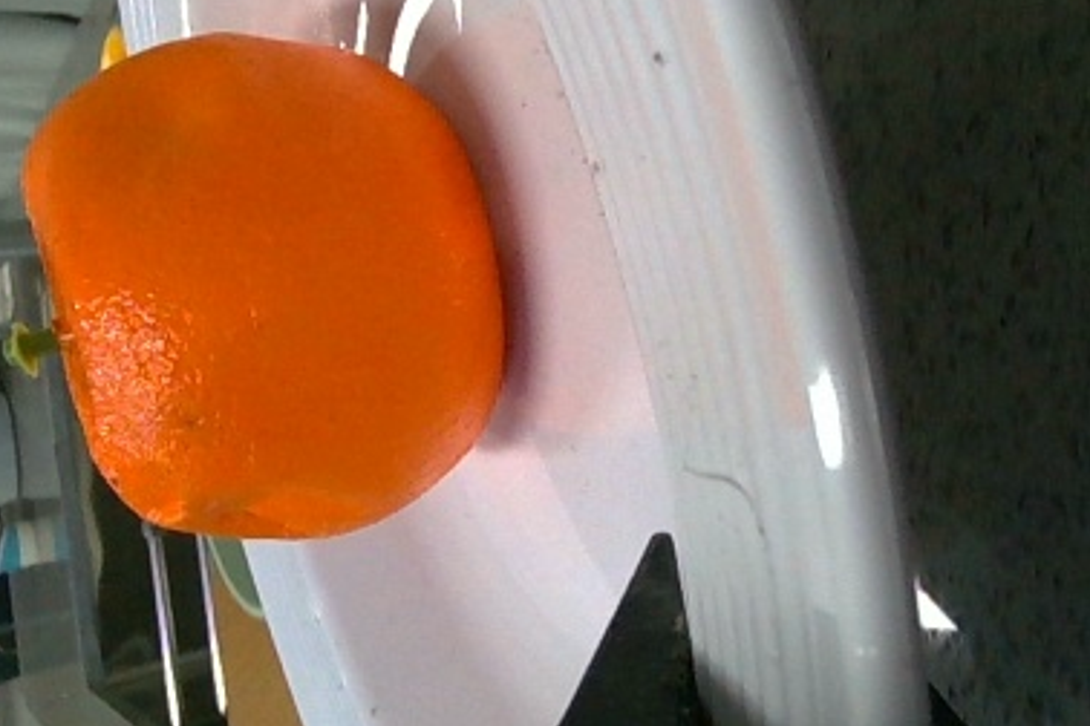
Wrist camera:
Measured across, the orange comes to 5 centimetres.
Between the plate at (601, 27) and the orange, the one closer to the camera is the plate.
